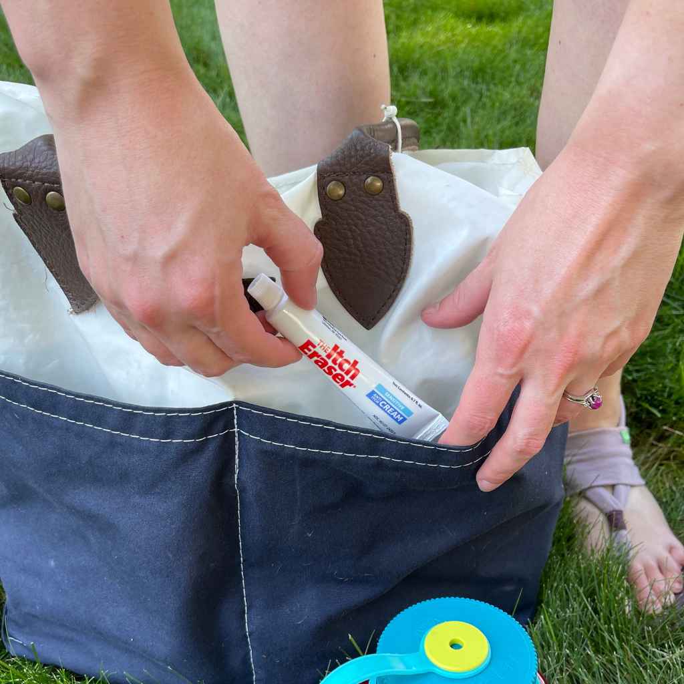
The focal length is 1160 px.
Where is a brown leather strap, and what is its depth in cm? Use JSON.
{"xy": [365, 222], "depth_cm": 55.2}
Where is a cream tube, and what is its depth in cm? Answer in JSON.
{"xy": [349, 367], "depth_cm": 53.2}
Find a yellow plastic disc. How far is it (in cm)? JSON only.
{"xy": [456, 647], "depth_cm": 49.1}
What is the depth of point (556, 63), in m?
0.672
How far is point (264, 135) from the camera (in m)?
0.708
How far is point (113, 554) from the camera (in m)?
0.559
